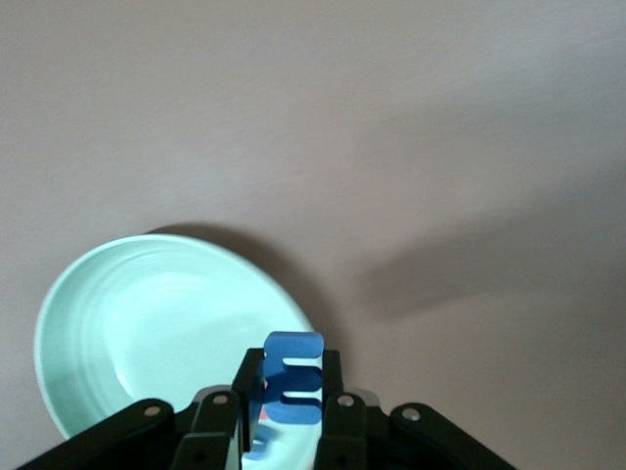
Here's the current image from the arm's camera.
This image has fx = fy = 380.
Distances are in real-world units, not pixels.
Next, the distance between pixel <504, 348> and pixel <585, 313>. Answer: distance from pixel <504, 348> to pixel <585, 313> is roughly 0.05 m
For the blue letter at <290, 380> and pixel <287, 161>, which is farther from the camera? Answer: Comparing pixel <287, 161> and the blue letter at <290, 380>, the more distant object is pixel <287, 161>.
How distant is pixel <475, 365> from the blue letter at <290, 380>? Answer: The Euclidean distance from the blue letter at <290, 380> to pixel <475, 365> measures 0.15 m.
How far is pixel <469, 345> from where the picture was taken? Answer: Pixel <469, 345> lies at roughly 0.24 m from the camera.
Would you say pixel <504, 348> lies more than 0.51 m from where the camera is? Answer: no
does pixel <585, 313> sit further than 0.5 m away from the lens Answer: no
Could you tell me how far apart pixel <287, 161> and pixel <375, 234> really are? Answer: The Euclidean distance from pixel <287, 161> to pixel <375, 234> measures 0.07 m.
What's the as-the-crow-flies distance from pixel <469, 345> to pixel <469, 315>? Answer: The actual distance between pixel <469, 345> and pixel <469, 315> is close to 0.02 m.
